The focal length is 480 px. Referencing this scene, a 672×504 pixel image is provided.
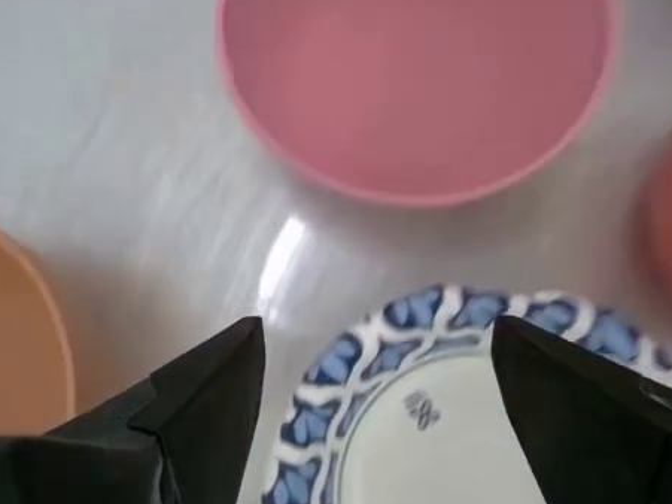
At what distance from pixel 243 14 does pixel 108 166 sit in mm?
112

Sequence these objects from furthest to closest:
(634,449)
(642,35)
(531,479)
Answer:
(642,35)
(531,479)
(634,449)

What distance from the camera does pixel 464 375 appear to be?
0.781ft

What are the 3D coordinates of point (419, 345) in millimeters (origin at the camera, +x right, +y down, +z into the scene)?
(39, 43, 223)

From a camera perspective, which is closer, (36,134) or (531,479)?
(531,479)

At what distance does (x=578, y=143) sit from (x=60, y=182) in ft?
0.914

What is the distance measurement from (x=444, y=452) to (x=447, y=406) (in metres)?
0.022

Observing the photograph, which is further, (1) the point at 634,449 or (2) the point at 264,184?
(2) the point at 264,184

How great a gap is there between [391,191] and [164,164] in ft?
0.401

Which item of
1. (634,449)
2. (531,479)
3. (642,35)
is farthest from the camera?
(642,35)

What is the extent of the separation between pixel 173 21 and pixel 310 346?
19.6 centimetres

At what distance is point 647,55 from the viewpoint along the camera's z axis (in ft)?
0.850

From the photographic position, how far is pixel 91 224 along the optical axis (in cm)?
25.6

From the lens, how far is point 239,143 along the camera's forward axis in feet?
0.850

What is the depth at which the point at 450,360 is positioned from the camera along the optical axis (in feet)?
0.779

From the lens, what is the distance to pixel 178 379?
0.074m

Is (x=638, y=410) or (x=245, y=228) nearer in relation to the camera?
(x=638, y=410)

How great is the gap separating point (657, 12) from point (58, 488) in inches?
13.16

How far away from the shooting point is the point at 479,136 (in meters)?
0.253

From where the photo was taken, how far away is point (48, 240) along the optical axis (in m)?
0.255

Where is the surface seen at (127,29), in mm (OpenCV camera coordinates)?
(-118, -126, 270)

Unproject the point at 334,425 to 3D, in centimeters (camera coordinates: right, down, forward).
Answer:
(-0.1, 8.0, 22.2)

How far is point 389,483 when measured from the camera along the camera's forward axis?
232 millimetres
